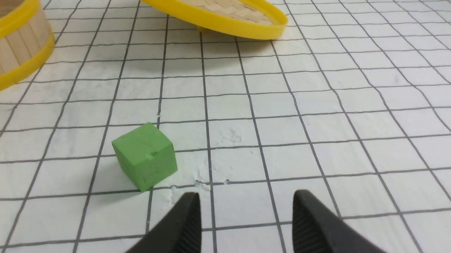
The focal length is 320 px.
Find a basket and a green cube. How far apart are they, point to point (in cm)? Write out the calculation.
Basket: pixel (27, 40), depth ≈ 35.9 cm
Green cube: pixel (143, 147), depth ≈ 24.2 cm
Difference across the image ≈ 19.8 cm
Depth difference = 35.9 − 24.2 = 11.7 cm
Total distance = √(difference across the image² + depth difference²) = √(19.8² + 11.7²) = 23.0 cm
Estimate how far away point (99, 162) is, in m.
0.276
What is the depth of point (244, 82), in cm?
36.8
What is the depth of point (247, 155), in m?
0.286
